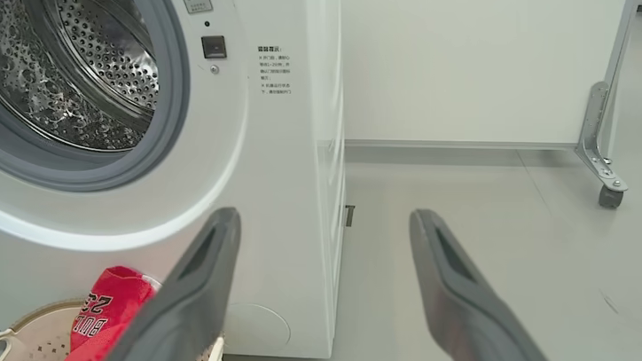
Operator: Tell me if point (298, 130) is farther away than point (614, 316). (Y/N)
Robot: N.
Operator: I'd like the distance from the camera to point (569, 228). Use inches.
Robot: 33.5
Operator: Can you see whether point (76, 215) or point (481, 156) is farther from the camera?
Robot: point (481, 156)
